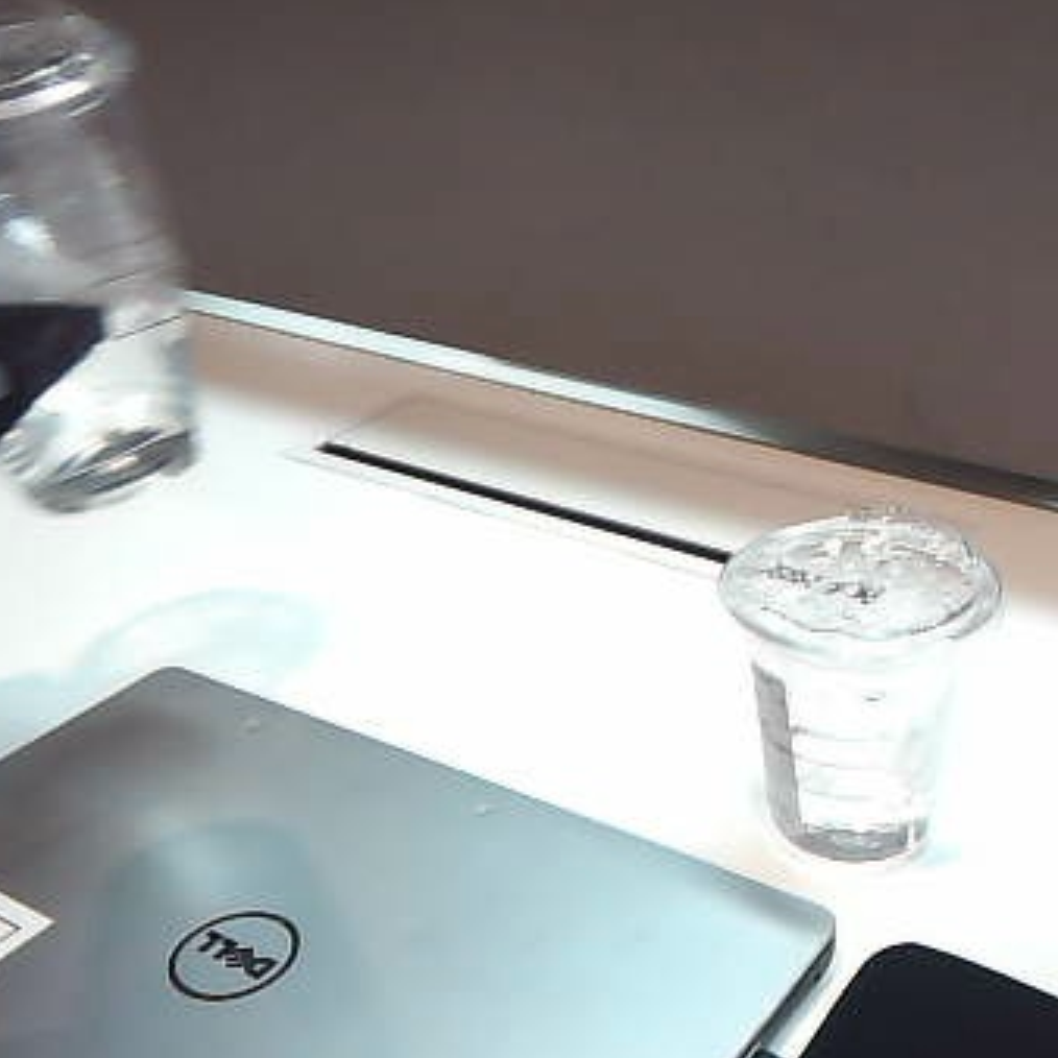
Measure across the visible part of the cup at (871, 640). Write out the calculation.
Real size: about 12.3 cm
Edges: (844, 518), (918, 848)
Size in pixels = sqrt((918 - 844)^2 + (848 - 518)^2) = 338 px
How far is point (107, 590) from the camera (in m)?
0.71
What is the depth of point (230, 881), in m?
0.49
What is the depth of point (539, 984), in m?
0.44
